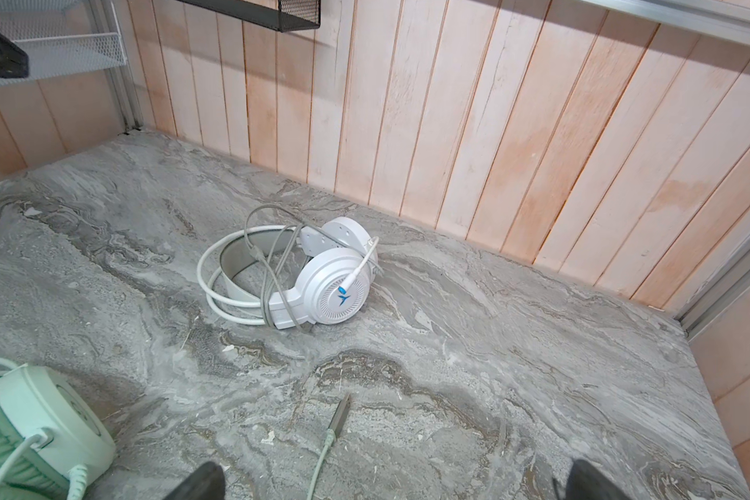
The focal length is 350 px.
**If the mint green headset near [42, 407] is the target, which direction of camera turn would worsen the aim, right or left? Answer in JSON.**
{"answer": "right"}

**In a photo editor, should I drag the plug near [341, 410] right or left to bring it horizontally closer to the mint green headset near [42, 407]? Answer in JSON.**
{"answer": "left"}

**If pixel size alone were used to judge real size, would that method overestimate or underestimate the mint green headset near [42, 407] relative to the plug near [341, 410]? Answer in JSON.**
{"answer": "overestimate"}

